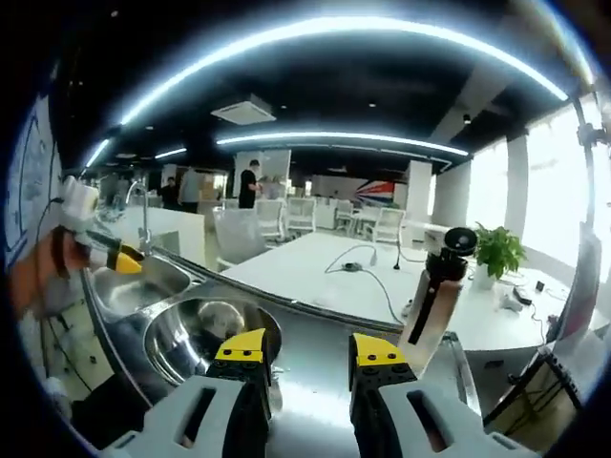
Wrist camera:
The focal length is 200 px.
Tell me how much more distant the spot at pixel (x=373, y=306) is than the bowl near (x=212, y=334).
I'd say 33.1 centimetres.
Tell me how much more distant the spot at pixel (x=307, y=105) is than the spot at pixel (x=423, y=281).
I'd say 278.2 centimetres.
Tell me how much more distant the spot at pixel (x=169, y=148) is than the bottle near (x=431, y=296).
I'd say 402.3 centimetres.
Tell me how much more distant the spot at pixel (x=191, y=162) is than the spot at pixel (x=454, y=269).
I'd say 433.7 centimetres.
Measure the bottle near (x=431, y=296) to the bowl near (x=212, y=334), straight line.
Around 33.2 centimetres, point to point.
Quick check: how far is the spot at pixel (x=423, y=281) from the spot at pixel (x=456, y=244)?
They're about 9.1 centimetres apart.
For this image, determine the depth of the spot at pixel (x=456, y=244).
That's 28.2 centimetres.
